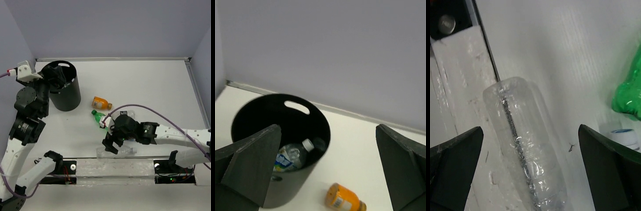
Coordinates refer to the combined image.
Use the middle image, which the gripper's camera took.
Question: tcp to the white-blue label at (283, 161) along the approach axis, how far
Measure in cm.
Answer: 8

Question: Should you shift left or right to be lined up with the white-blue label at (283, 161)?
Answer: left

